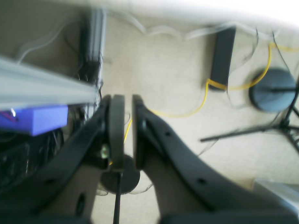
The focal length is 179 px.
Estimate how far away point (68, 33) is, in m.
0.855
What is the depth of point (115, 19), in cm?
85.4
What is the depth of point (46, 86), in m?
0.317
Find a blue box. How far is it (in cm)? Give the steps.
Location: (26, 120)
Edges: (20, 109), (21, 132)
Size in the image = √((21 − 20)² + (132 − 109)²) = 23 px
True size ≈ 3.4 cm
Depth = focal length × true size / size in the image = 179 × 3.4 / 23 = 26.5 cm
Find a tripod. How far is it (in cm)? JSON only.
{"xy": [285, 126], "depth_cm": 92.9}
